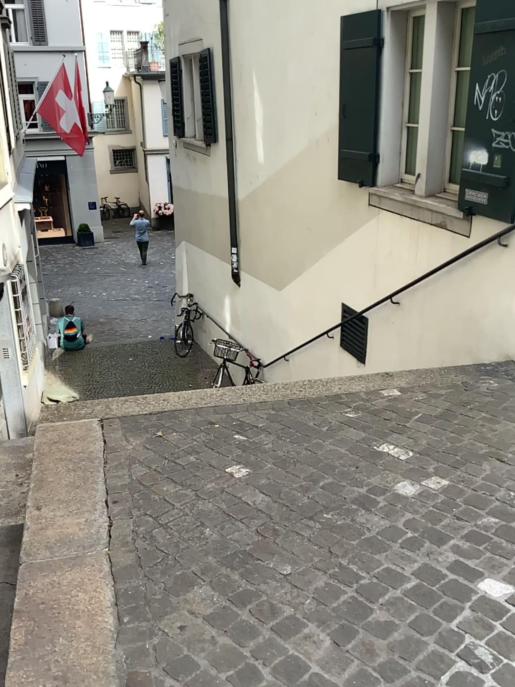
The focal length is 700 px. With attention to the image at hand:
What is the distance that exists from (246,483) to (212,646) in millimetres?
1015

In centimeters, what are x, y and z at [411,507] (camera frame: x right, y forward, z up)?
(62, 284, -66)

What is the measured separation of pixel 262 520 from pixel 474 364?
2.26m

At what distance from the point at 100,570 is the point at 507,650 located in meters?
1.37

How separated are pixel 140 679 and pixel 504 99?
3.85m

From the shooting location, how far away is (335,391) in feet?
13.4

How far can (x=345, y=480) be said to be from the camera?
3065 mm

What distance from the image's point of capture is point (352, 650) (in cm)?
208

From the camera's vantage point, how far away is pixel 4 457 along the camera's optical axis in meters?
4.85

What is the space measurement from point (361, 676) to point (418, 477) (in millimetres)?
1222

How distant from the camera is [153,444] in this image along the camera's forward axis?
11.5ft

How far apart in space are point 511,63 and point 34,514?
366 cm

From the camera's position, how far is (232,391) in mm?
4185

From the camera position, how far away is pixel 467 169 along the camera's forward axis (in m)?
4.67

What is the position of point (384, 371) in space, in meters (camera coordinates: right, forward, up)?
(0.83, 4.56, -0.18)

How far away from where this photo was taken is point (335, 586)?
236 cm

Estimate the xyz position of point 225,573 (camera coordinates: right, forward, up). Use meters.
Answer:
(-0.11, 2.45, -0.81)

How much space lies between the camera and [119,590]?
7.82 ft
